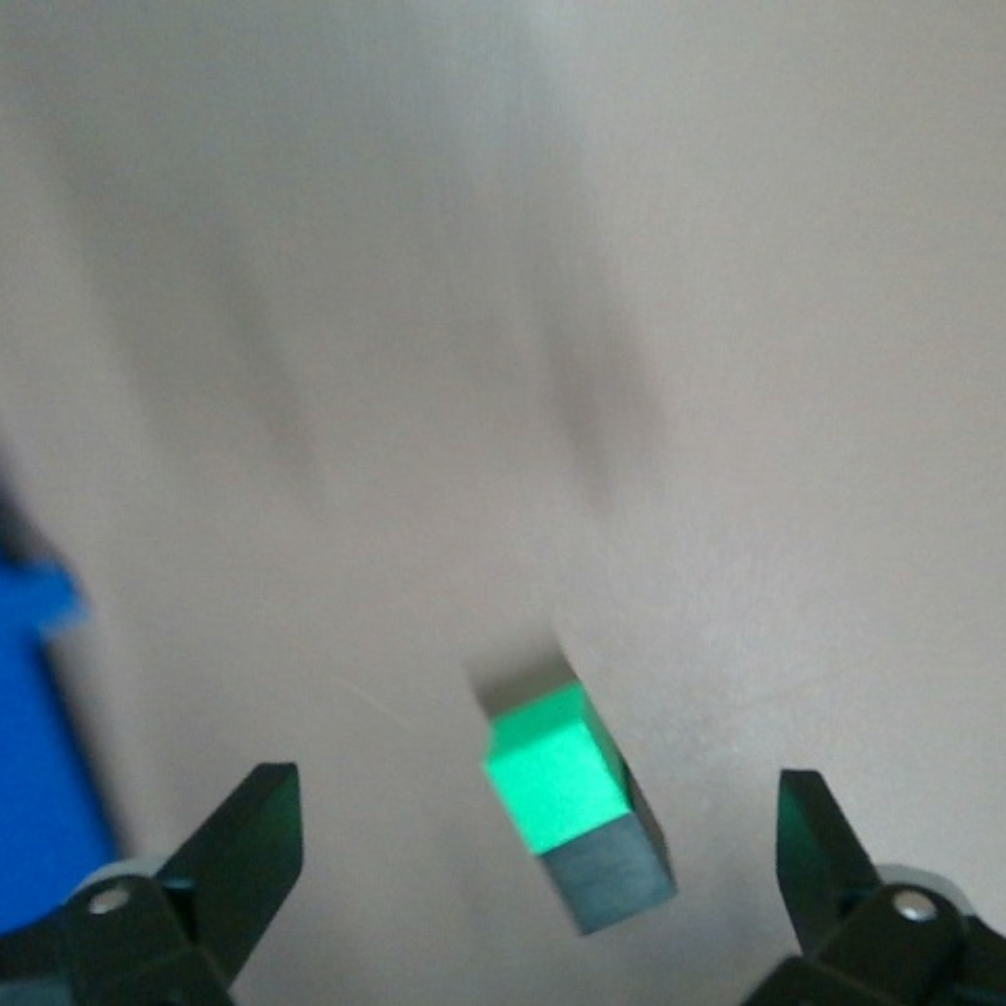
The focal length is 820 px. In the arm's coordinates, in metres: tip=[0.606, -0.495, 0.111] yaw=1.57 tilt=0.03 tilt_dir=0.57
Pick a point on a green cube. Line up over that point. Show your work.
Green cube: at (554, 766)
Spot straight below the gripper: (557, 649)
Offset right in the image ≈ 0.000 m
Offset up in the image ≈ -0.028 m
Image right, in the arm's axes = (cos(yaw), sin(yaw)) = (cos(1.57), sin(1.57)) = (0.001, 1.000)
Image up, in the arm's axes = (-sin(yaw), cos(yaw)) = (-1.000, 0.001)
Move = offset right × image right + offset up × image up = 0.000 × (0.001, 1.000) + (-0.028) × (-1.000, 0.001) = (0.028, 0.000) m
Goal = tip + move = (0.606, -0.495) + (0.028, 0.000) = (0.634, -0.495) m
Distance to move = √(0.028² + 0.000²) = 0.028 m
Already lined up (within 0.02 m)? 0.028 ≥ 0.02, so no
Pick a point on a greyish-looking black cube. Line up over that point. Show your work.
Greyish-looking black cube: at (615, 866)
Spot straight below the gripper: (557, 649)
Offset right in the image ≈ 0.019 m
Offset up in the image ≈ -0.072 m
Image right, in the arm's axes = (cos(yaw), sin(yaw)) = (cos(1.57), sin(1.57)) = (0.001, 1.000)
Image up, in the arm's axes = (-sin(yaw), cos(yaw)) = (-1.000, 0.001)
Move = offset right × image right + offset up × image up = 0.019 × (0.001, 1.000) + (-0.072) × (-1.000, 0.001) = (0.072, 0.019) m
Goal = tip + move = (0.606, -0.495) + (0.072, 0.019) = (0.678, -0.476) m
Distance to move = √(0.072² + 0.019²) = 0.074 m
Already lined up (within 0.02 m)? 0.074 ≥ 0.02, so no
